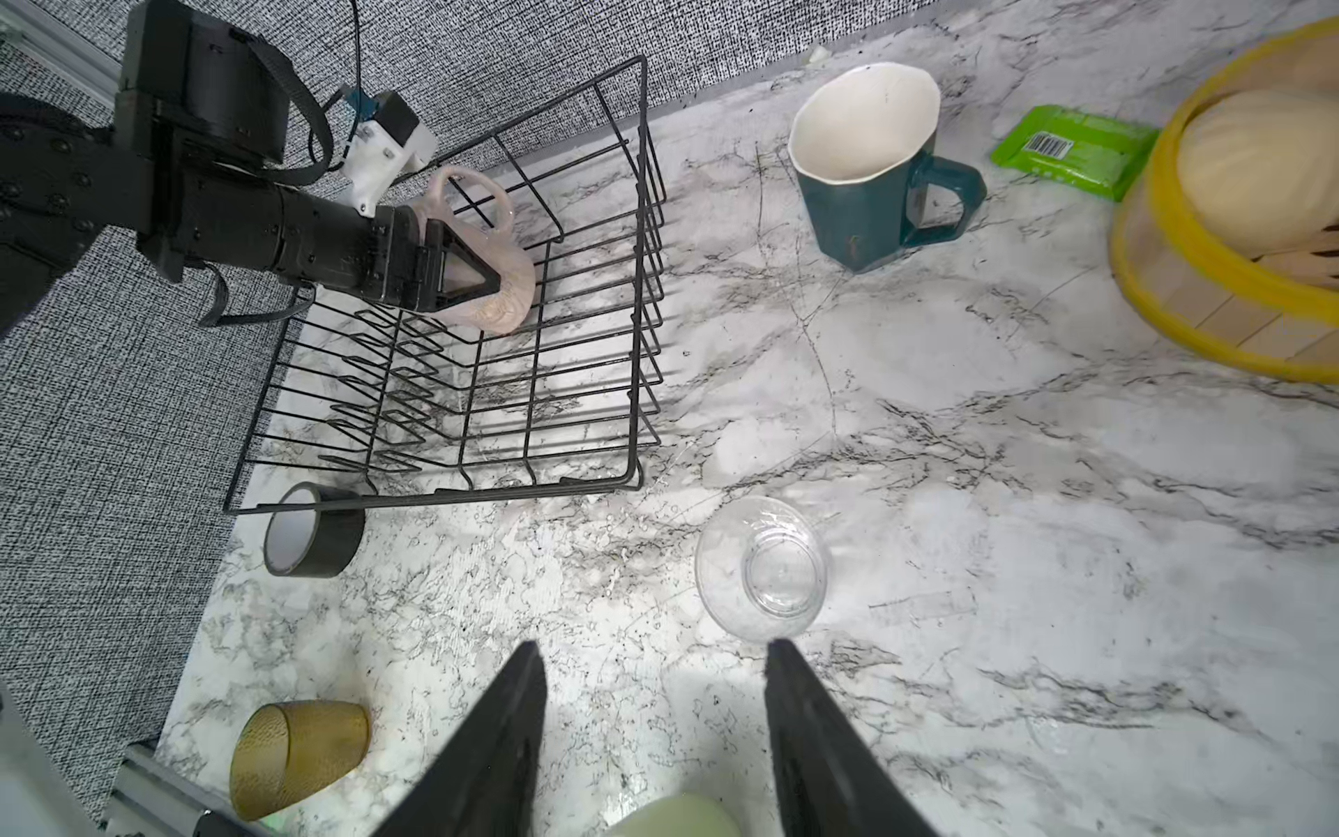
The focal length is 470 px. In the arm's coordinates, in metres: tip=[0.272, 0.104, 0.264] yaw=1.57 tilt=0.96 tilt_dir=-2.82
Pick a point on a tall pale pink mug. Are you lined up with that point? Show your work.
Tall pale pink mug: pixel (506, 298)
Where the gripper would land if lowered straight down: (816, 648)
Error right in the picture ~ -0.219 m
Error up in the picture ~ 0.261 m
Picture right, in the arm's axes = (cos(yaw), sin(yaw)) = (cos(1.57), sin(1.57)) = (0.001, 1.000)
Picture up, in the arm's axes = (-sin(yaw), cos(yaw)) = (-1.000, 0.001)
Move = error right * picture right + error up * picture up = -0.219 * (0.001, 1.000) + 0.261 * (-1.000, 0.001) = (-0.261, -0.219) m
Goal = tip + move = (0.272, 0.104) + (-0.261, -0.219) = (0.011, -0.115) m
Distance to move = sqrt((-0.261)**2 + (-0.219)**2) = 0.341 m
Lined up (within 0.02 m)? 0.341 >= 0.02, so no
